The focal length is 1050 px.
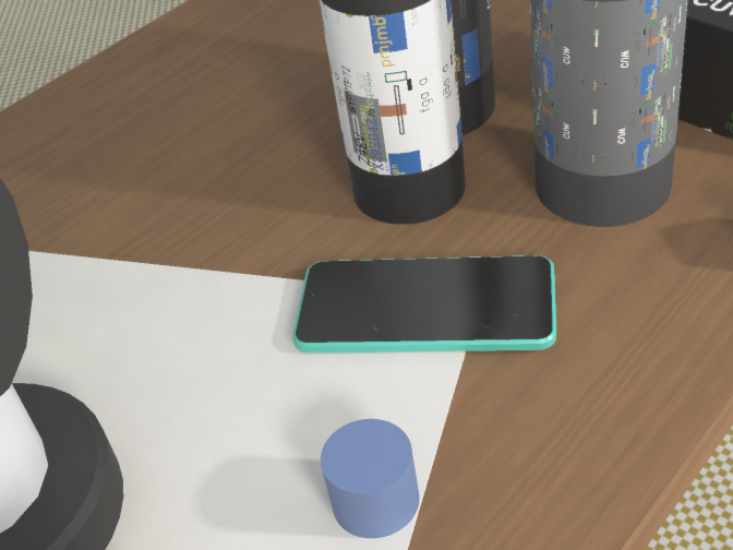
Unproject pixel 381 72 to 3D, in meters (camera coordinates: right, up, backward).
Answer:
(0.008, 0.116, -0.601)

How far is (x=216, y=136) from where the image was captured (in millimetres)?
779

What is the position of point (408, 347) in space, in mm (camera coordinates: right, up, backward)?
(24, -41, -586)

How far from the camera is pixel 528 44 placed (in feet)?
2.689

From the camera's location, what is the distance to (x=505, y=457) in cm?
53.1

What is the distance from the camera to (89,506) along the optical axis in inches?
19.66

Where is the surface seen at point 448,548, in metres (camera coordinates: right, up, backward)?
(0.039, -0.130, -0.496)

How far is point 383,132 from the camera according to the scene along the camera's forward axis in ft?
2.065

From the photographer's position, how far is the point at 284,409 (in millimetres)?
571

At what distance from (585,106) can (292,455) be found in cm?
25.5

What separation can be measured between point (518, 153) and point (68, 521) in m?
0.386

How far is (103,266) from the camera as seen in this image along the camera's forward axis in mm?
681

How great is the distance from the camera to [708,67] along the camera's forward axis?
2.224 feet

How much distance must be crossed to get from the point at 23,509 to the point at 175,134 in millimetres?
361

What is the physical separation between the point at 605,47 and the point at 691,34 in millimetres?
139

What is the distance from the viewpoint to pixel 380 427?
1.659ft

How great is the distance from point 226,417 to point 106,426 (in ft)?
0.219
